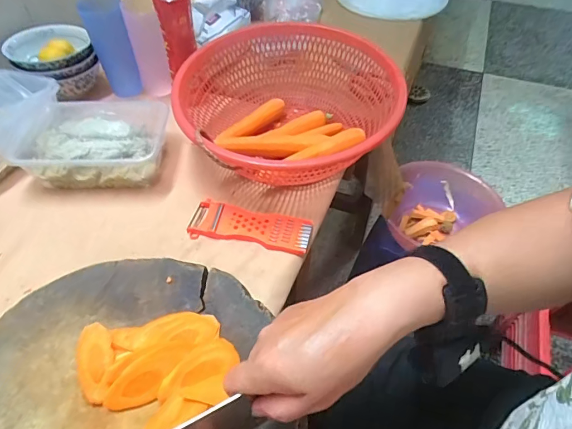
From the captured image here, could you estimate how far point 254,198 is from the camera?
0.612m

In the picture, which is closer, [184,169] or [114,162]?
[114,162]

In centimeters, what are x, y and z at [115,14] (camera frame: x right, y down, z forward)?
(-28.8, -33.7, 67.0)

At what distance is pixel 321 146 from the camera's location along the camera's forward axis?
62.4 centimetres

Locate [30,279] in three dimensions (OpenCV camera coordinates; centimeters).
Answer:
(-33.2, 8.4, 51.7)

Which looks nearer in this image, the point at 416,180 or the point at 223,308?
the point at 223,308

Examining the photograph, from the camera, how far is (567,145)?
2.042 meters

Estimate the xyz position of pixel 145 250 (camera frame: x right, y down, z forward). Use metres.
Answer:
(-0.195, 0.050, 0.550)

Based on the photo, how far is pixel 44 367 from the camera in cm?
40.2

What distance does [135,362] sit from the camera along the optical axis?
15.13 inches

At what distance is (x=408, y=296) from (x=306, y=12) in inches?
33.08

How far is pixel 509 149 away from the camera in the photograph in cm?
200.4

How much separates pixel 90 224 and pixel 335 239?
1.065 metres

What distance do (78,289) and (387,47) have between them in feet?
3.563

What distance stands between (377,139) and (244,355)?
0.315 m

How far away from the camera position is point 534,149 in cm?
201.7

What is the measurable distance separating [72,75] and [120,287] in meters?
0.453

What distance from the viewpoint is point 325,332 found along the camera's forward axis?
0.896 feet

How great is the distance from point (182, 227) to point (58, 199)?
0.205 meters

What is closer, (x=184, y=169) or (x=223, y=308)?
(x=223, y=308)

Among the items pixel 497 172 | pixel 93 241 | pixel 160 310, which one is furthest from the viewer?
pixel 497 172

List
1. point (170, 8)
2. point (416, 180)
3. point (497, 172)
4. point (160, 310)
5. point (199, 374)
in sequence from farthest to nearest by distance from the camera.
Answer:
point (497, 172)
point (416, 180)
point (170, 8)
point (160, 310)
point (199, 374)

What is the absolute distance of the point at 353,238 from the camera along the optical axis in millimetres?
1547
